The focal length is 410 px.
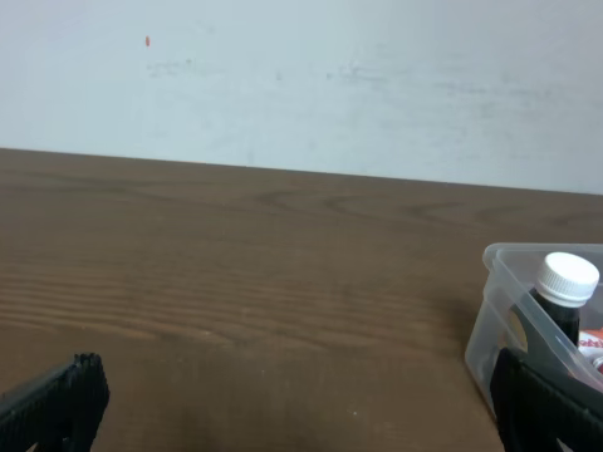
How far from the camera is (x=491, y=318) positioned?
0.288 m

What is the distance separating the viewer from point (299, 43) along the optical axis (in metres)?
0.532

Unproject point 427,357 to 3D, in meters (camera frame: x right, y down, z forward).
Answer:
(0.101, 0.105, 0.329)

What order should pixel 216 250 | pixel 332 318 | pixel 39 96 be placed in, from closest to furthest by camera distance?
pixel 332 318
pixel 216 250
pixel 39 96

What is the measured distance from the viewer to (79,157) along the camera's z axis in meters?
0.607

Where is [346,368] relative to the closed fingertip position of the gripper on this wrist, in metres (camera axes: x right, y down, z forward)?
(0.037, 0.074, 0.216)

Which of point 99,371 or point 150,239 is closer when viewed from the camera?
point 99,371

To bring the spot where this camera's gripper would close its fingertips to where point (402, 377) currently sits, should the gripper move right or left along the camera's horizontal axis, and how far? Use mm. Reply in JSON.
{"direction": "right", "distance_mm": 80}

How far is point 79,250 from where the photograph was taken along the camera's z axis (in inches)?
15.98

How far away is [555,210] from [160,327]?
0.556 m

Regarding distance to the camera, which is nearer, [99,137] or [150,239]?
[150,239]

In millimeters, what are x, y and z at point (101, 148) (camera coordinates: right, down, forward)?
(-304, -117, 607)

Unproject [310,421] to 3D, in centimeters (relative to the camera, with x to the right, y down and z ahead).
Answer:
(0.6, 13.0, 27.0)

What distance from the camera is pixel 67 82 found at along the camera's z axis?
1.822 ft

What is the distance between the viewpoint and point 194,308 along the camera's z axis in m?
0.351

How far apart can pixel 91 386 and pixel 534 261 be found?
298 mm

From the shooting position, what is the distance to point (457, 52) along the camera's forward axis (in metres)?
0.539

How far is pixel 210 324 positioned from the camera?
13.27 inches

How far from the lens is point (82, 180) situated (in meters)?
0.542

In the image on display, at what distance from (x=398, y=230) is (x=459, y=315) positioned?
149mm

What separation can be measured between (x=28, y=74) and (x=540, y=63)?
0.697 metres

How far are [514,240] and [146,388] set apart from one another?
441 millimetres

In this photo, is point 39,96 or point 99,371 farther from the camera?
point 39,96

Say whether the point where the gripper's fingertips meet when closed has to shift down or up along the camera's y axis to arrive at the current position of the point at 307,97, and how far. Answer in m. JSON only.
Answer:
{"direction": "up", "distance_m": 0.213}

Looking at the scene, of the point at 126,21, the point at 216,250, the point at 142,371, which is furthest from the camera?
the point at 126,21

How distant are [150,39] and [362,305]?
17.13 inches

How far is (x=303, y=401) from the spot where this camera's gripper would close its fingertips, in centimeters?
20.8
